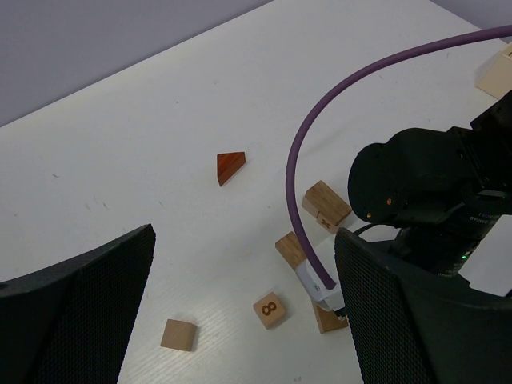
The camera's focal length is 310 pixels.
[request] In image pixels, stepping by dx = x of the small plain block at pixel column 180, row 332 minus x of the small square block at pixel column 270, row 311 moves you which way, left or right?
[reply] left
[request] If a cover slid in from the right edge of the image, would the small square block at pixel column 270, row 311 be hidden after or before the small plain block at pixel column 180, row 332?
[reply] before
